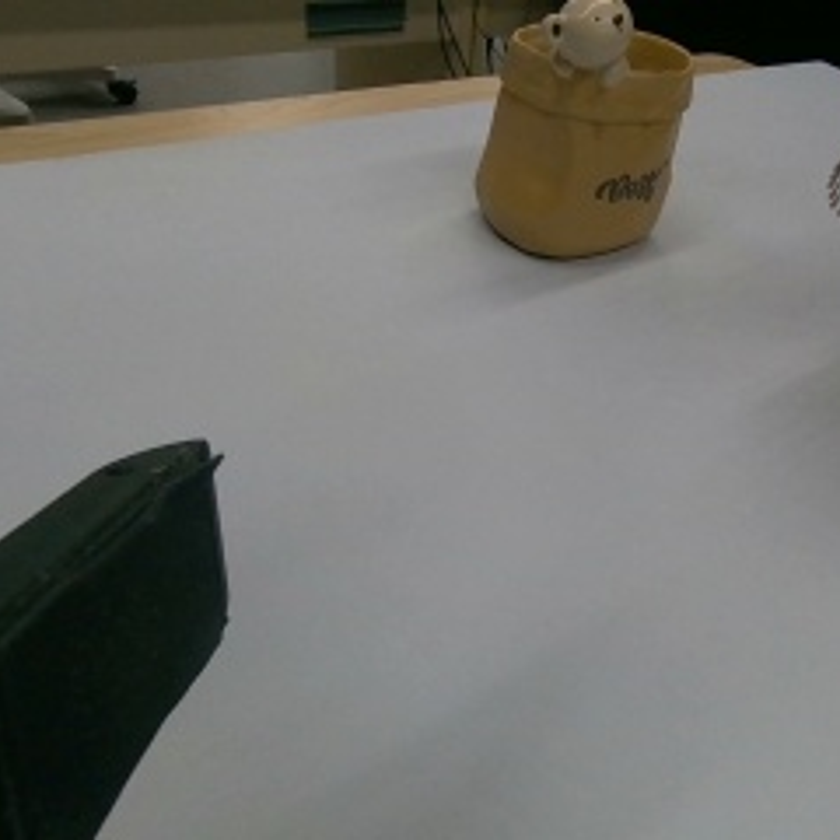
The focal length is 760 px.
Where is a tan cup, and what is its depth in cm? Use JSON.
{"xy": [582, 138], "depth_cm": 29.0}
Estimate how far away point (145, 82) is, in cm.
192.7
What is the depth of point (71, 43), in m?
1.207
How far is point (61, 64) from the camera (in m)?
1.214
